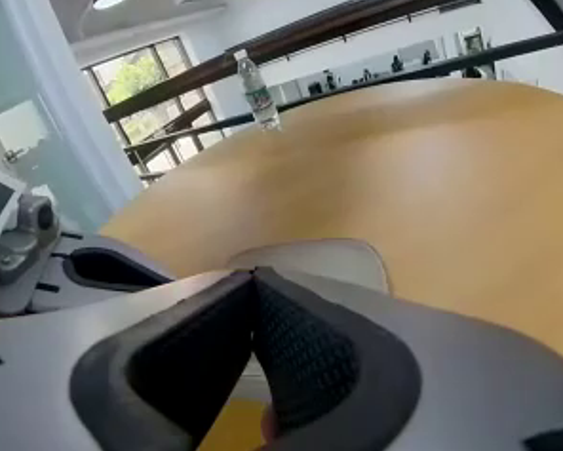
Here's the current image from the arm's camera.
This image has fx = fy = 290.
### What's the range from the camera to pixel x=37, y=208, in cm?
The depth is 16.3 centimeters.

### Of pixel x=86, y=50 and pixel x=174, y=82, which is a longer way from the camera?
Pixel x=86, y=50 lies farther out.

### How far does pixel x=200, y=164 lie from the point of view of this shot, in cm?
Approximately 74.9 centimeters.

